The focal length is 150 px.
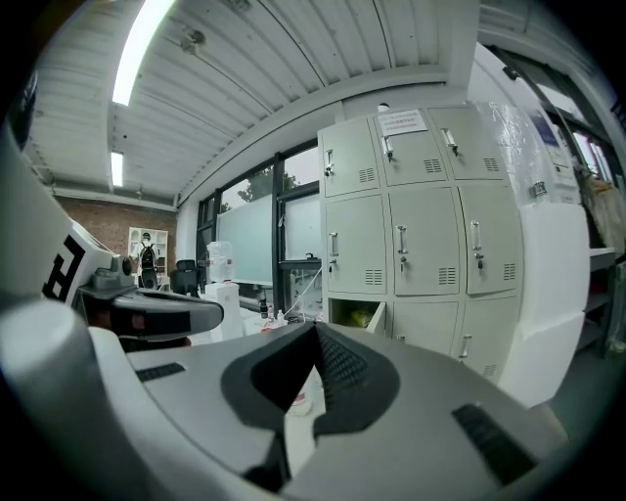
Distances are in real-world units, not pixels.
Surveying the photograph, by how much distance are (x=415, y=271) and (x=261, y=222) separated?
193.1 centimetres

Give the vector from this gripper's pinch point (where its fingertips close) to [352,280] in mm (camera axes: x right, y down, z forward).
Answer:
(165, 76, 520)

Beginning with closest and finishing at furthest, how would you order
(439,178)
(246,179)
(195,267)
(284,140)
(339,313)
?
1. (439,178)
2. (339,313)
3. (284,140)
4. (195,267)
5. (246,179)

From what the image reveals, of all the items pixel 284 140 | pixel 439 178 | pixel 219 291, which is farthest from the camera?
pixel 284 140

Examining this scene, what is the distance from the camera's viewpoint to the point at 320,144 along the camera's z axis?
725mm

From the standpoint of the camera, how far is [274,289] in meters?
1.721

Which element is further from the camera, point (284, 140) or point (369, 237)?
point (284, 140)

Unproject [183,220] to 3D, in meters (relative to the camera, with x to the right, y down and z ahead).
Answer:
(-3.324, -0.754, 2.931)

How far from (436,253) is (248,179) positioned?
2.671 m

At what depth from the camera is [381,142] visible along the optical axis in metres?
0.570

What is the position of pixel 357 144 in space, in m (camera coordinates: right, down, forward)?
(0.205, -0.528, 0.627)

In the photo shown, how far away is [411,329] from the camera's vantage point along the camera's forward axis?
501 millimetres

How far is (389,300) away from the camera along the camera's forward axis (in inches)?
21.68

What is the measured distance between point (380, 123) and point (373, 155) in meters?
0.198

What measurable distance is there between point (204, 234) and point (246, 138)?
2335 mm

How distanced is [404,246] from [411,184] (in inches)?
10.21

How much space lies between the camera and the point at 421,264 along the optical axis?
49.9 cm

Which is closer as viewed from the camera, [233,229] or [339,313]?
[339,313]

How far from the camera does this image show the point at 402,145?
20.79 inches

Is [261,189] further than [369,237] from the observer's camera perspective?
Yes

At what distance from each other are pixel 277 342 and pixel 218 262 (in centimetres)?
173.2

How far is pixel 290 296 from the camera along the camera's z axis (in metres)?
1.854

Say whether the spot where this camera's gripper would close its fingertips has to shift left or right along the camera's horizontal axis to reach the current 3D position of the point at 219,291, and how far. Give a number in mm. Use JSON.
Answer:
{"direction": "left", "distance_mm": 1013}

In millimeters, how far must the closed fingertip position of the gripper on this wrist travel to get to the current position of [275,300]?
1772

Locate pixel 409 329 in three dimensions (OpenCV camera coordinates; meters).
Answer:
(0.380, 0.321, 0.505)

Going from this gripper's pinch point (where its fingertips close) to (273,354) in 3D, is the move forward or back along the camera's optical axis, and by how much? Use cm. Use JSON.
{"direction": "back", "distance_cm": 4.5}

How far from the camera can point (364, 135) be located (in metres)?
0.610
